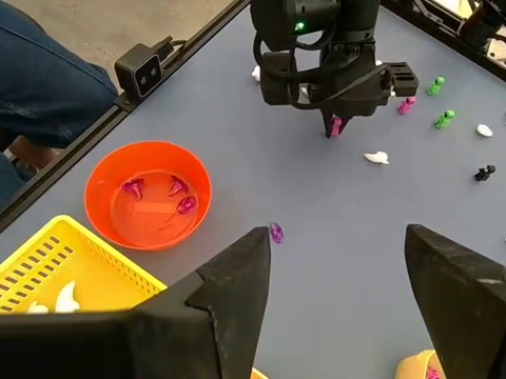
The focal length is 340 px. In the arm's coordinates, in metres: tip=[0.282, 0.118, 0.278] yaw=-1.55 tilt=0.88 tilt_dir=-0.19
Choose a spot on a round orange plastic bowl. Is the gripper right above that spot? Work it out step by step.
Round orange plastic bowl: at (137, 214)
Where the gripper would land: (245, 334)
Offset right in the image ≈ -0.127 m
Offset up in the image ≈ 0.116 m
Image right, in the arm's axes = (cos(yaw), sin(yaw)) = (cos(-1.55), sin(-1.55)) = (0.021, -1.000)
Image up, in the arm's axes = (-sin(yaw), cos(yaw)) = (1.000, 0.021)
Move = offset right × image right + offset up × image up = -0.127 × (0.021, -1.000) + 0.116 × (1.000, 0.021) = (0.113, 0.129) m
Goal = tip + move = (0.282, 0.118) + (0.113, 0.129) = (0.395, 0.247) m
Distance to move = √(0.113² + 0.129²) = 0.171 m
Lined up (within 0.02 m)? 0.171 ≥ 0.02, so no
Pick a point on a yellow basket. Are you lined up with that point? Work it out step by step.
Yellow basket: at (64, 256)
Where the gripper would land: (245, 334)
Offset right in the image ≈ -0.180 m
Offset up in the image ≈ 0.063 m
Image right, in the arm's axes = (cos(yaw), sin(yaw)) = (cos(-1.55), sin(-1.55)) = (0.021, -1.000)
Image up, in the arm's axes = (-sin(yaw), cos(yaw)) = (1.000, 0.021)
Move = offset right × image right + offset up × image up = -0.180 × (0.021, -1.000) + 0.063 × (1.000, 0.021) = (0.059, 0.181) m
Goal = tip + move = (0.282, 0.118) + (0.059, 0.181) = (0.341, 0.299) m
Distance to move = √(0.059² + 0.181²) = 0.190 m
Lined up (within 0.02 m)? 0.190 ≥ 0.02, so no
